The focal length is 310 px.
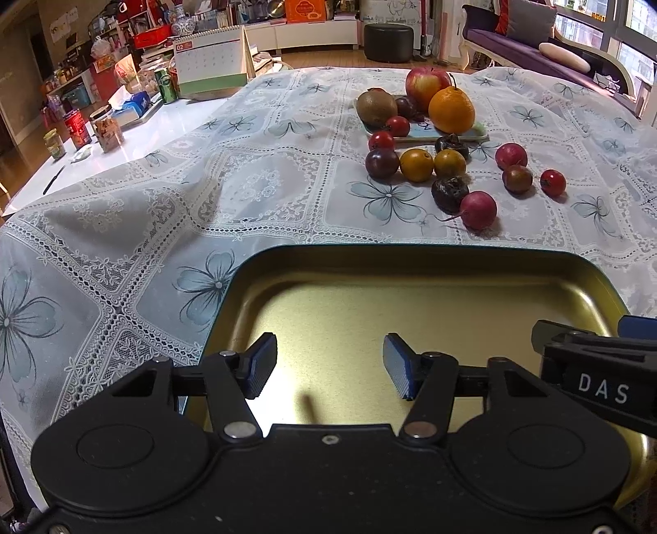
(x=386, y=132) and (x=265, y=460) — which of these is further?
(x=386, y=132)

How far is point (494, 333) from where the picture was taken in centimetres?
20.6

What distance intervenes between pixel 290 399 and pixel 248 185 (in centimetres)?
22.5

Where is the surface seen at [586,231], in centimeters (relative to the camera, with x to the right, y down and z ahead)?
(27.8, -4.0, 24.8)

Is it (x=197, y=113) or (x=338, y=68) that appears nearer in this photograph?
(x=338, y=68)

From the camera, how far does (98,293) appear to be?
16.9 cm

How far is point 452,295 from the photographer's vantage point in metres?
0.229

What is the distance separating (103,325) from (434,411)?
0.201 metres

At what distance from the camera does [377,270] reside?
241mm

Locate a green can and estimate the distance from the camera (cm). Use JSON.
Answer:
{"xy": [166, 84], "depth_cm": 84.9}

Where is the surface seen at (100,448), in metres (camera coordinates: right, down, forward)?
(-0.049, 0.038, 0.042)

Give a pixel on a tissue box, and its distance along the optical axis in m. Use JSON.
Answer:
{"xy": [132, 105], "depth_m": 0.765}

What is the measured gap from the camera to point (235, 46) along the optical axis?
70.5 cm

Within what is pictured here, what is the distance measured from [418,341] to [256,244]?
15.6 centimetres

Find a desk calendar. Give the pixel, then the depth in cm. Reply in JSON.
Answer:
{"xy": [210, 66], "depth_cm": 75.5}

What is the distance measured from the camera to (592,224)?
9.86 inches

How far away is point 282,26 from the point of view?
2071 mm

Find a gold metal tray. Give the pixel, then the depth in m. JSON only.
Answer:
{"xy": [411, 284], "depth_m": 0.238}

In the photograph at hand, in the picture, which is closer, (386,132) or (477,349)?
(477,349)

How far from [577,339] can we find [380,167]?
259 millimetres

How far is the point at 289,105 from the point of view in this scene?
0.509 m
